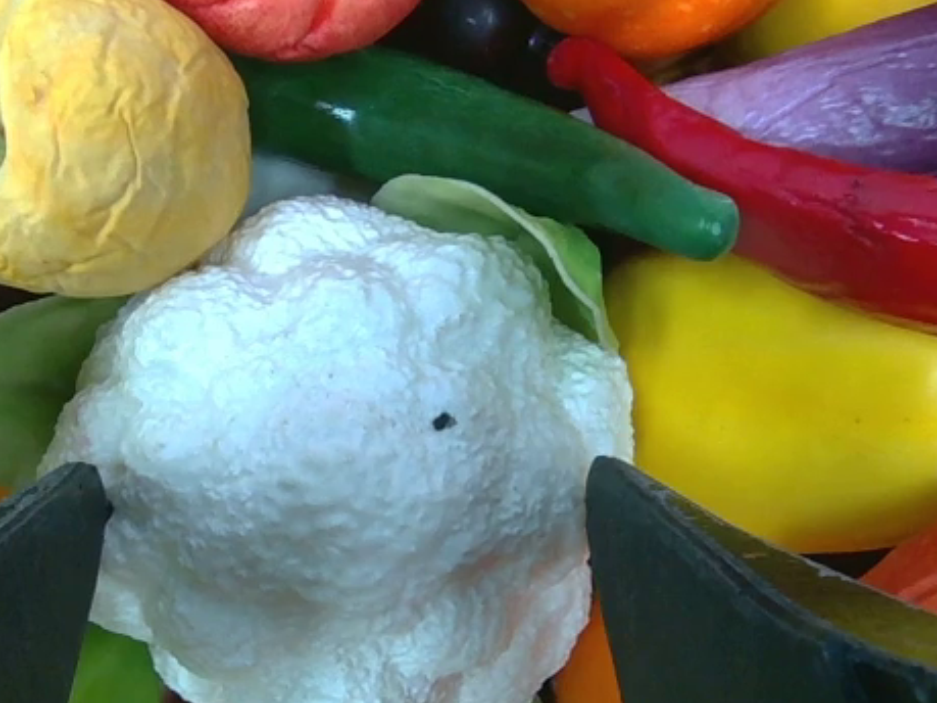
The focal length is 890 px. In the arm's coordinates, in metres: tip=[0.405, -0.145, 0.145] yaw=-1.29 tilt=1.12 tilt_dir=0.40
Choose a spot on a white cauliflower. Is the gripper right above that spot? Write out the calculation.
White cauliflower: pixel (341, 495)
Going straight down, the gripper lands at: (341, 484)
Gap right in the image ≈ 0.002 m
Gap up in the image ≈ -0.002 m
Image right, in the arm's axes = (cos(yaw), sin(yaw)) = (cos(-1.29), sin(-1.29)) = (0.277, -0.961)
Image up, in the arm's axes = (-sin(yaw), cos(yaw)) = (0.961, 0.277)
Move = gap right × image right + gap up × image up = 0.002 × (0.277, -0.961) + (-0.002) × (0.961, 0.277) = (-0.001, -0.002) m
Target = tip + move = (0.405, -0.145) + (-0.001, -0.002) = (0.404, -0.147) m
Distance to move = √((-0.001)² + (-0.002)²) = 0.002 m
Lined up (within 0.02 m)? 0.002 < 0.02, so yes
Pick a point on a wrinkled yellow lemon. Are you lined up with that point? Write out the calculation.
Wrinkled yellow lemon: pixel (56, 117)
Going straight down, the gripper lands at: (341, 484)
Gap right in the image ≈ -0.033 m
Gap up in the image ≈ 0.052 m
Image right, in the arm's axes = (cos(yaw), sin(yaw)) = (cos(-1.29), sin(-1.29)) = (0.277, -0.961)
Image up, in the arm's axes = (-sin(yaw), cos(yaw)) = (0.961, 0.277)
Move = gap right × image right + gap up × image up = -0.033 × (0.277, -0.961) + 0.052 × (0.961, 0.277) = (0.041, 0.046) m
Target = tip + move = (0.405, -0.145) + (0.041, 0.046) = (0.446, -0.099) m
Distance to move = √(0.041² + 0.046²) = 0.062 m
Lined up (within 0.02 m)? 0.062 ≥ 0.02, so no
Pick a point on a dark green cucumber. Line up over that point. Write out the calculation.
Dark green cucumber: pixel (476, 127)
Going straight down, the gripper lands at: (341, 484)
Gap right in the image ≈ 0.025 m
Gap up in the image ≈ 0.068 m
Image right, in the arm's axes = (cos(yaw), sin(yaw)) = (cos(-1.29), sin(-1.29)) = (0.277, -0.961)
Image up, in the arm's axes = (-sin(yaw), cos(yaw)) = (0.961, 0.277)
Move = gap right × image right + gap up × image up = 0.025 × (0.277, -0.961) + 0.068 × (0.961, 0.277) = (0.072, -0.005) m
Target = tip + move = (0.405, -0.145) + (0.072, -0.005) = (0.477, -0.150) m
Distance to move = √(0.072² + (-0.005)²) = 0.072 m
Already lined up (within 0.02 m)? 0.072 ≥ 0.02, so no
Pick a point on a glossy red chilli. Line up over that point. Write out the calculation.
Glossy red chilli: pixel (903, 240)
Going straight down, the gripper lands at: (341, 484)
Gap right in the image ≈ 0.086 m
Gap up in the image ≈ 0.032 m
Image right, in the arm's axes = (cos(yaw), sin(yaw)) = (cos(-1.29), sin(-1.29)) = (0.277, -0.961)
Image up, in the arm's axes = (-sin(yaw), cos(yaw)) = (0.961, 0.277)
Move = gap right × image right + gap up × image up = 0.086 × (0.277, -0.961) + 0.032 × (0.961, 0.277) = (0.055, -0.074) m
Target = tip + move = (0.405, -0.145) + (0.055, -0.074) = (0.460, -0.219) m
Distance to move = √(0.055² + (-0.074)²) = 0.092 m
Already lined up (within 0.02 m)? 0.092 ≥ 0.02, so no
